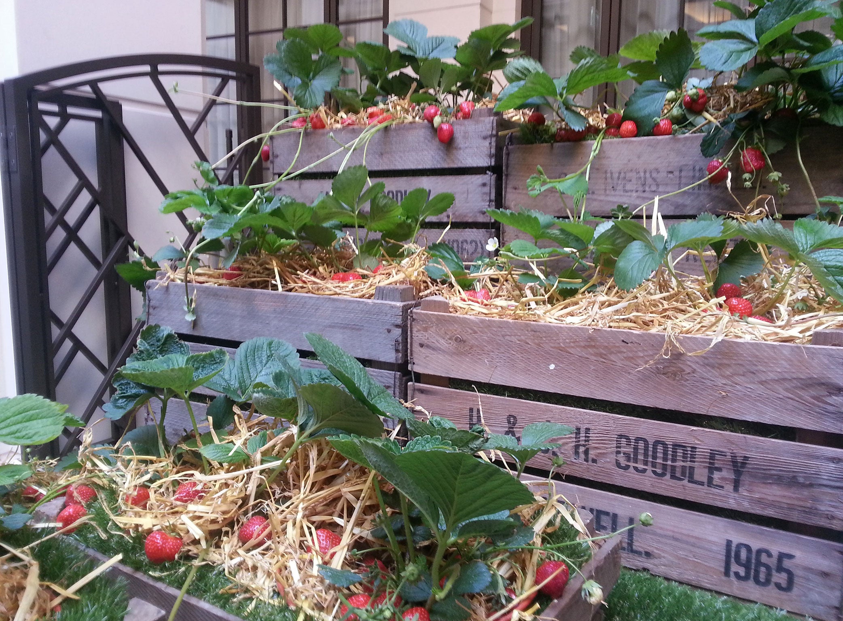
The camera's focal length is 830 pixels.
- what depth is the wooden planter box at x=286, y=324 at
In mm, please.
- 1445 mm.
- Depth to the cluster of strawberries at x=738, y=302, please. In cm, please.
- 118.8 cm.
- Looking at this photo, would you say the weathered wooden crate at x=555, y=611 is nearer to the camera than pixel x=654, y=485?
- Yes.
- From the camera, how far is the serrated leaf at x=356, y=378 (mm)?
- 853 mm.
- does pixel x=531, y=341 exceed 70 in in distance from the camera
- No.
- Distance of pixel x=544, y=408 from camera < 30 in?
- No.
